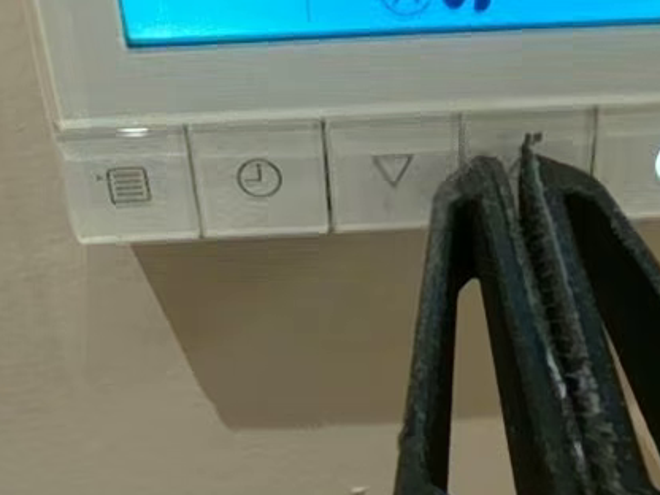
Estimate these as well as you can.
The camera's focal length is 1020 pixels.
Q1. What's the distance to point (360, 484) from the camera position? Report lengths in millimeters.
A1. Approx. 166 millimeters

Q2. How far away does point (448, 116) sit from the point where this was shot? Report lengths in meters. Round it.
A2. Approx. 0.12 meters

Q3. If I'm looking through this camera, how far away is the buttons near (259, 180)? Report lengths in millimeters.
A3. Approx. 120 millimeters

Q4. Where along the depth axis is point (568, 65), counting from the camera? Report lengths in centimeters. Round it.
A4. Approx. 11 centimeters

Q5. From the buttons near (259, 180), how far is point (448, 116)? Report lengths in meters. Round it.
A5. Approx. 0.02 meters

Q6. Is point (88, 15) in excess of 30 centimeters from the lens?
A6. No

